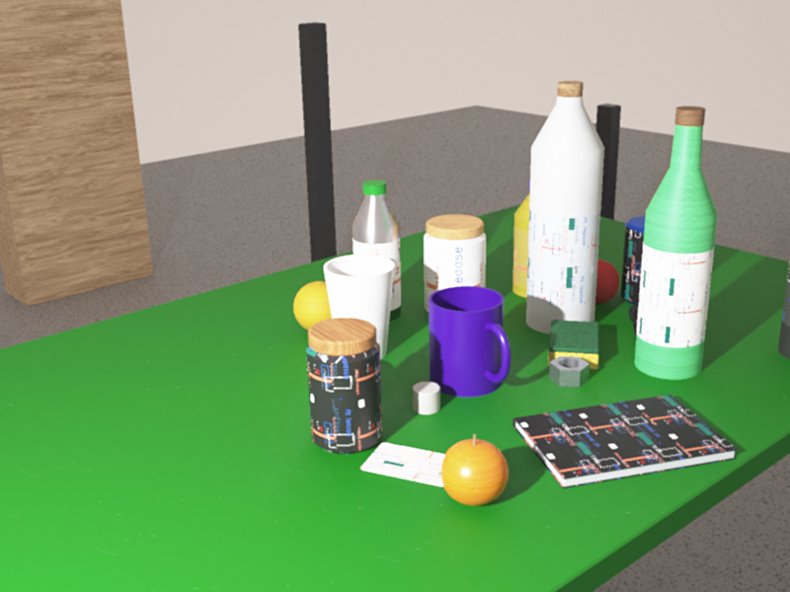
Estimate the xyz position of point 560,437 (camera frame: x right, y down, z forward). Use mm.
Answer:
(164, 140, 930)

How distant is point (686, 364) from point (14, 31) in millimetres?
2750

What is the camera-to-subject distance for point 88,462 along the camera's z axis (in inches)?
36.42

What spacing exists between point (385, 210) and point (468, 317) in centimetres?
26.1

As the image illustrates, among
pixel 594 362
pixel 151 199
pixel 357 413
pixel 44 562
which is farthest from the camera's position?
pixel 151 199

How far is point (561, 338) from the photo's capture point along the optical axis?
1.121 metres

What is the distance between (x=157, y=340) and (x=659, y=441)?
0.638 metres

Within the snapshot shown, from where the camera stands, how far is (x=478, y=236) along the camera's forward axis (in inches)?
48.12

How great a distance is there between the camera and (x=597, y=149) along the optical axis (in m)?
1.127

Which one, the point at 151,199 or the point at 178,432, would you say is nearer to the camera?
the point at 178,432

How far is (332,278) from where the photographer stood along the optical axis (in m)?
1.093

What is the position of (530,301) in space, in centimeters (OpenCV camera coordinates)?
(17.5, 0.7, 121.2)

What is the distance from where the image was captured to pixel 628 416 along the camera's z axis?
96.7 cm

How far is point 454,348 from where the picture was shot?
1.022 m

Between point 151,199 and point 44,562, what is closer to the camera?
point 44,562

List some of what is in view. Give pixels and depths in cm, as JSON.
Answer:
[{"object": "cup", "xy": [361, 290], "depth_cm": 108.5}, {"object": "nut", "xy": [569, 371], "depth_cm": 105.2}]

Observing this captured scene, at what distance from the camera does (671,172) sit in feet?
3.343

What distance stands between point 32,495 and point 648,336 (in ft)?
2.199
